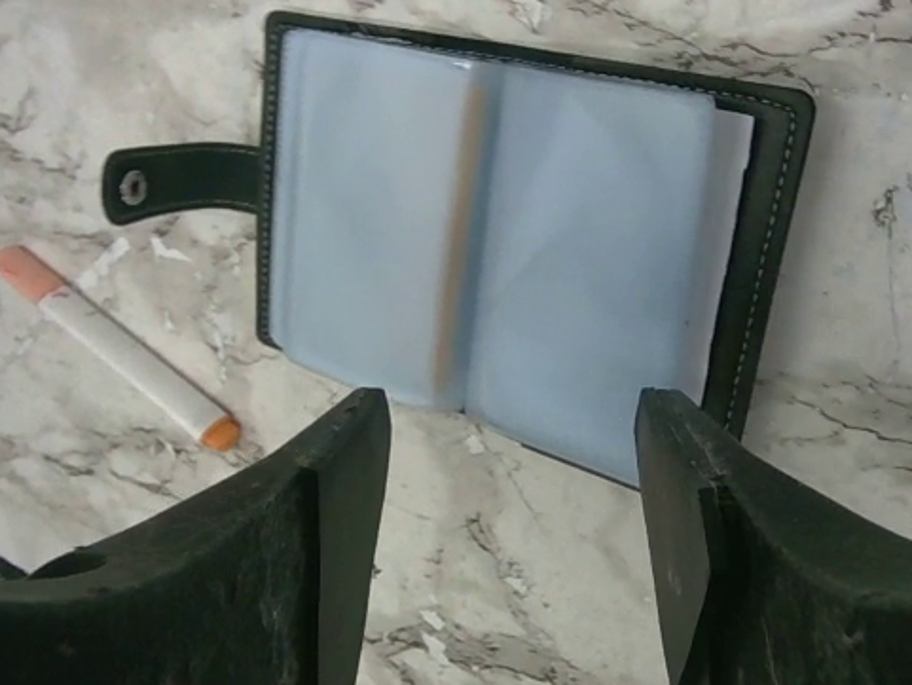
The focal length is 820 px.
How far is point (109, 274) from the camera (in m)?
0.30
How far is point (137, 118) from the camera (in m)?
0.27
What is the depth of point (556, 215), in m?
0.20
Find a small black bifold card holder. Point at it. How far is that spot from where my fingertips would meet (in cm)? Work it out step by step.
Where the fingertips would meet: at (514, 405), depth: about 14.9 cm
Small black bifold card holder: at (520, 202), depth: about 20.1 cm
Forward = object depth - fingertip depth = 20.1 - 14.9 = 5.2 cm
Right of the fingertips: about -0.1 cm
Down from the fingertips: about -4.3 cm
Distance = sqrt(forward^2 + right^2 + down^2) = sqrt(5.2^2 + (-0.1)^2 + (-4.3)^2) = 6.7 cm
